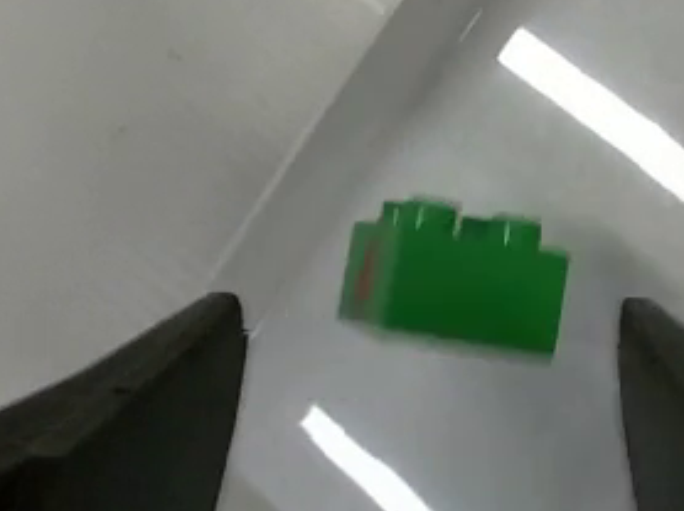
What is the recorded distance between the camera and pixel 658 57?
0.691 ft

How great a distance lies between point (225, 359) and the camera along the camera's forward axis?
0.470 feet

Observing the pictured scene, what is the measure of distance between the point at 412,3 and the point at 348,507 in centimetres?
12.7

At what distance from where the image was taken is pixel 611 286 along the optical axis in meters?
0.219

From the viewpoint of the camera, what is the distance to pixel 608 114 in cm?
21.6

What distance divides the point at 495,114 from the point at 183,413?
0.422ft

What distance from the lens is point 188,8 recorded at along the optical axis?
0.855 ft

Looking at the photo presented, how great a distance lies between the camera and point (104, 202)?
276 millimetres

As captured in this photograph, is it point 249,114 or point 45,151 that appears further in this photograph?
point 45,151

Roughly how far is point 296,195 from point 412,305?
0.091 metres

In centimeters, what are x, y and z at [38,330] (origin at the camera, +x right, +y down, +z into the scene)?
(-8.5, 2.1, 28.8)

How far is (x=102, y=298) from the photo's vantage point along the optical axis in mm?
278

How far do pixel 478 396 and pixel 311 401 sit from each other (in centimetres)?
4.5

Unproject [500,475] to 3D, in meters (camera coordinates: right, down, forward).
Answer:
(0.039, 0.053, 0.233)

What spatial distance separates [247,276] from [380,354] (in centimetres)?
4.1

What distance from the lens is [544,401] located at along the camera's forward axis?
22.7 centimetres

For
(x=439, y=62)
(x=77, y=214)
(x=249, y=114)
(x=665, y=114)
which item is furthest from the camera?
(x=77, y=214)

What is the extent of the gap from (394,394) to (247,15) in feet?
0.344

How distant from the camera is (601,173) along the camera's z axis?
21.8cm

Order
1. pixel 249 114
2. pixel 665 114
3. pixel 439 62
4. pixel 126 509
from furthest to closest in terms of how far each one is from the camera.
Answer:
pixel 249 114
pixel 439 62
pixel 665 114
pixel 126 509

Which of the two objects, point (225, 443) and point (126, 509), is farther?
point (225, 443)

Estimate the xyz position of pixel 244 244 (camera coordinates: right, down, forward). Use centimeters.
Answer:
(-2.4, -0.3, 25.7)

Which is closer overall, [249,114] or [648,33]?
[648,33]
